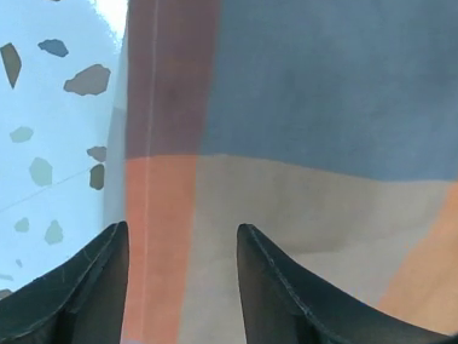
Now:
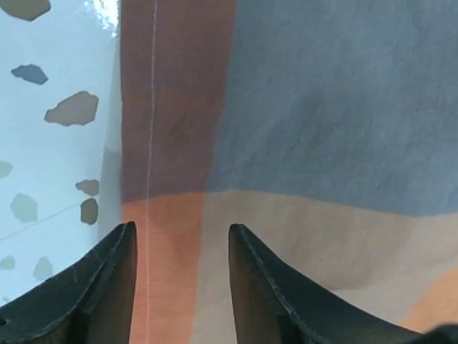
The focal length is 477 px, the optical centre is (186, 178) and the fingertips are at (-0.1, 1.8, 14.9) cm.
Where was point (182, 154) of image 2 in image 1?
[177, 120]
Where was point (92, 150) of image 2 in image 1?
[102, 119]
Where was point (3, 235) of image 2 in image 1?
[20, 197]
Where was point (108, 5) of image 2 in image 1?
out of view
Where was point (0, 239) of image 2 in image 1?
[18, 201]
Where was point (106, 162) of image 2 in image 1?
[114, 130]
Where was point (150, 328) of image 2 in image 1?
[146, 286]
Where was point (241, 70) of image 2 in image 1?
[226, 44]
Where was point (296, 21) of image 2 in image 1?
out of view
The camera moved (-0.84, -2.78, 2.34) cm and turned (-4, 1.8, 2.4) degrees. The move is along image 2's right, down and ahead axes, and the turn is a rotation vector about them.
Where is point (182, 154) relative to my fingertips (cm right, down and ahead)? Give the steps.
Same point in image 1: (177, 120)
Lens distortion: small
Corrected for the turn = (177, 120) rotated by (4, -1.8, -2.4) degrees = (159, 87)
Shift in y = 87 - 154 = -67 px
Pixels from centre = 87 - 178 = -91 px
Depth = (focal length * move down - pixels from centre * move ahead) / shift = (477 * (-2.78) - (-91) * 2.34) / (-67) = (-1326.06 - (-212.94)) / (-67) = -1113.12 / (-67) = 16.6 cm
Right of the camera = (x - centre x) * depth / focal length = (182 - 186) * 16.6 / 477 = -0.1 cm
Down from the camera = (y - centre y) * depth / focal length = (154 - 178) * 16.6 / 477 = -0.8 cm
Offset = (right, down, depth) - fingertips = (-0.1, -0.8, 16.6) - (-0.1, 1.8, 14.9) = (0.0, -2.6, 1.7) cm
Between the fingers? no
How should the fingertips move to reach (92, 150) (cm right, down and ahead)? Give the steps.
Same point in image 1: (102, 119)
Lens distortion: small
Corrected for the turn = (102, 119) rotated by (4, -1.8, -2.4) degrees = (82, 88)
Shift in y = 88 - 150 = -62 px
Pixels from centre = 88 - 178 = -90 px
Depth = (focal length * move down - pixels from centre * move ahead) / shift = (477 * (-2.78) - (-90) * 2.34) / (-62) = (-1326.06 - (-210.6)) / (-62) = -1115.46 / (-62) = 18.0 cm
Right of the camera = (x - centre x) * depth / focal length = (92 - 186) * 18.0 / 477 = -3.5 cm
Down from the camera = (y - centre y) * depth / focal length = (150 - 178) * 18.0 / 477 = -1.1 cm
Offset = (right, down, depth) - fingertips = (-3.5, -1.1, 18.0) - (-0.1, 1.8, 14.9) = (-3.4, -2.9, 3.1) cm
Between the fingers? no
